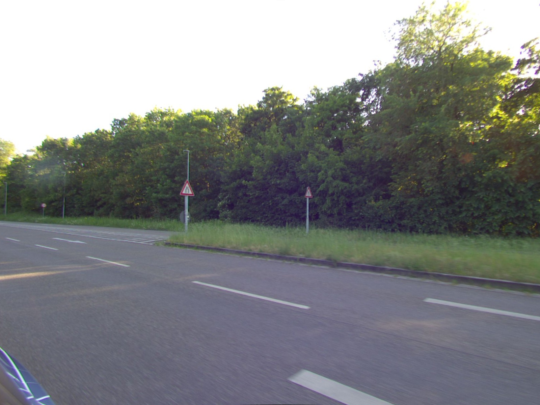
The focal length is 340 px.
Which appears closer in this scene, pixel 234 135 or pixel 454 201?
pixel 454 201

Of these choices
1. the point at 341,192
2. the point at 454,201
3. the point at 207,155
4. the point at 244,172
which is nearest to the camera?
the point at 454,201

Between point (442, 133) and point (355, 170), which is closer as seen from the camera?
point (442, 133)

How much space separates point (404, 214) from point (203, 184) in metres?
32.7

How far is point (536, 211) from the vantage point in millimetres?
18995

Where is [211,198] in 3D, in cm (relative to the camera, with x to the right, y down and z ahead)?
(-690, -44, 4028)

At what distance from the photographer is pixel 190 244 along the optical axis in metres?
13.7

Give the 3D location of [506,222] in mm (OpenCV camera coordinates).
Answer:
(14729, 1217, 20448)

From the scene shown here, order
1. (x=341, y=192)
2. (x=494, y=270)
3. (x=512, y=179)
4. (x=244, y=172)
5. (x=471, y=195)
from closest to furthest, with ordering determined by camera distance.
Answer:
(x=494, y=270) → (x=512, y=179) → (x=471, y=195) → (x=341, y=192) → (x=244, y=172)

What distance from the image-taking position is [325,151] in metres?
27.4

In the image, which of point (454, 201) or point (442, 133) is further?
point (454, 201)

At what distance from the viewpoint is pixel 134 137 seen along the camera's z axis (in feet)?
181

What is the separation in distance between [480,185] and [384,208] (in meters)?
6.35

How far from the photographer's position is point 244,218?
3510cm

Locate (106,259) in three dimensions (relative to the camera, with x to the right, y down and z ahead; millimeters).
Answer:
(-5081, 1735, 10702)

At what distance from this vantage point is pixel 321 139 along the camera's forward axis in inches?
1220

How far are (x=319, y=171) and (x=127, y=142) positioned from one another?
1535 inches

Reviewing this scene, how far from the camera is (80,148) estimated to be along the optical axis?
66301 mm

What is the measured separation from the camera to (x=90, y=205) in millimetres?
58410

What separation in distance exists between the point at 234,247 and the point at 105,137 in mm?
61301

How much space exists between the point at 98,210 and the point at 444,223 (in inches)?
2208

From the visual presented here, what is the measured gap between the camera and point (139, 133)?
184ft

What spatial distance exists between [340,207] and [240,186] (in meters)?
11.5
